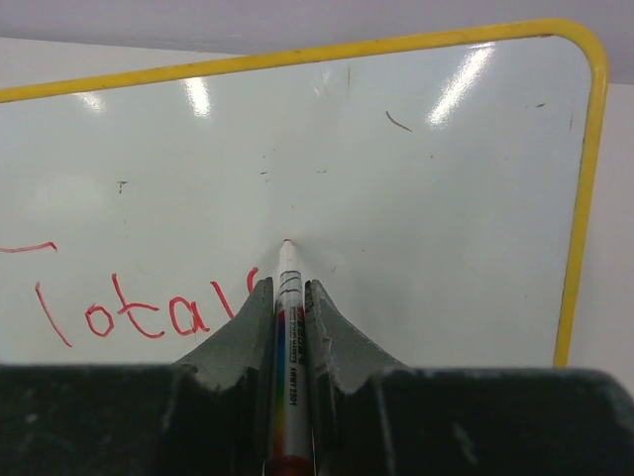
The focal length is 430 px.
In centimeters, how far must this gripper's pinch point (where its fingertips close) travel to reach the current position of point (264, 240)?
7.3

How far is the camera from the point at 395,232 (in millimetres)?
210

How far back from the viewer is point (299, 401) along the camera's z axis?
3.71 inches

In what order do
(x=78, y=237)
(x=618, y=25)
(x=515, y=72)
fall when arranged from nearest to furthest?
(x=515, y=72) < (x=78, y=237) < (x=618, y=25)

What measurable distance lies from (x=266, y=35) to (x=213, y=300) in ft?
1.449

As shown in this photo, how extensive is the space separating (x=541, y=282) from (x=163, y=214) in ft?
0.624

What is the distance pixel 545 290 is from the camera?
0.703 feet

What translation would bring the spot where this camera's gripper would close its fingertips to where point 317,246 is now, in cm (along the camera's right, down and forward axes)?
(0.9, -1.3, 6.8)

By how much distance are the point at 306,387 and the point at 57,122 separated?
0.581ft

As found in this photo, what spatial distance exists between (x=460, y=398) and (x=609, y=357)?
0.395 meters

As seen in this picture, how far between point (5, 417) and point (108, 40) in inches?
28.47

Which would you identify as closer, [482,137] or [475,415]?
[475,415]

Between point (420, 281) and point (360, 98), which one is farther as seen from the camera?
point (420, 281)

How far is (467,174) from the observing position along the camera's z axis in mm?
193

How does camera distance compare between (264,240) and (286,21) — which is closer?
(264,240)

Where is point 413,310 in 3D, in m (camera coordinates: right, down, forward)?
(0.051, 0.038, 0.229)

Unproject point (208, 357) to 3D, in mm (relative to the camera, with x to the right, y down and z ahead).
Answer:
(-21, 23, 80)

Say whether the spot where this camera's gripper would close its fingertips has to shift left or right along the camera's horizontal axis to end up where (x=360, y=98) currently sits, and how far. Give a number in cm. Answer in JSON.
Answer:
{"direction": "right", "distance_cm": 2.7}

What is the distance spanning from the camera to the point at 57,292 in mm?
242

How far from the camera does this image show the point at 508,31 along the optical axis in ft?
0.541

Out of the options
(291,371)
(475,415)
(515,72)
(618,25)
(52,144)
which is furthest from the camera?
(618,25)

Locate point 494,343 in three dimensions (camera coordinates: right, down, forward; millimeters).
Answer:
(94, 56, 230)

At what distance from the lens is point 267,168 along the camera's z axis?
0.200 m

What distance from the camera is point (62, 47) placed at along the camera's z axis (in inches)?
25.39

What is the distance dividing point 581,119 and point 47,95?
0.757ft

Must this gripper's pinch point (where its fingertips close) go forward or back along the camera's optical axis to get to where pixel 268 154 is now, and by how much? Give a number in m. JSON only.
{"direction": "forward", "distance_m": 0.047}

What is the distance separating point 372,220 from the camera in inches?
8.19
